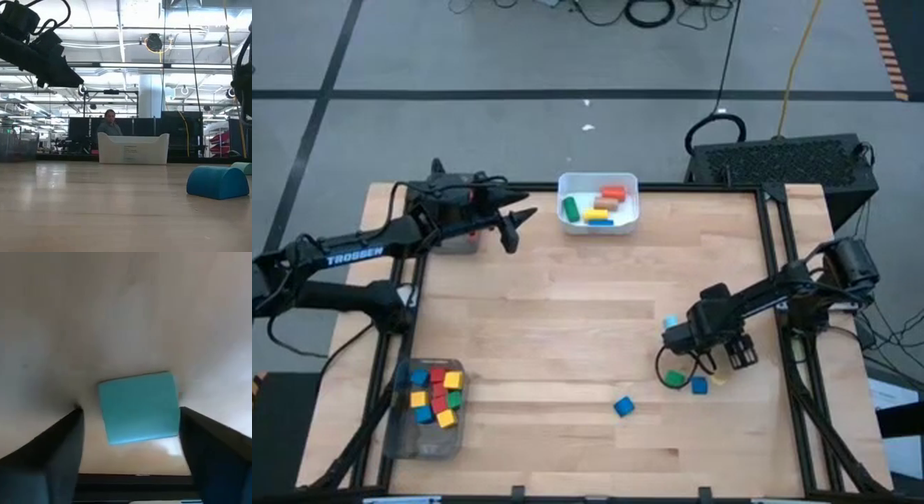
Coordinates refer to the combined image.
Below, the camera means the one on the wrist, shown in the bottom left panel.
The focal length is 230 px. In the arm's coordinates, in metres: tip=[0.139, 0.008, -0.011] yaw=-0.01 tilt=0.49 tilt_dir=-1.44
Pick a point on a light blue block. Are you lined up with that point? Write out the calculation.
Light blue block: at (137, 407)
Going straight down, the gripper lands at: (127, 413)
Error right in the picture ≈ 0.002 m
Error up in the picture ≈ 0.019 m
Picture right, in the arm's axes = (cos(yaw), sin(yaw)) = (cos(-0.01), sin(-0.01)) = (1.000, -0.010)
Picture up, in the arm's axes = (-sin(yaw), cos(yaw)) = (0.010, 1.000)
Move = error right * picture right + error up * picture up = 0.002 * (1.000, -0.010) + 0.019 * (0.010, 1.000) = (0.002, 0.019) m
Target = tip + move = (0.139, 0.008) + (0.002, 0.019) = (0.141, 0.027) m
Length of the move = sqrt(0.002^2 + 0.019^2) = 0.019 m
Lined up (within 0.02 m)? 0.019 < 0.02, so yes
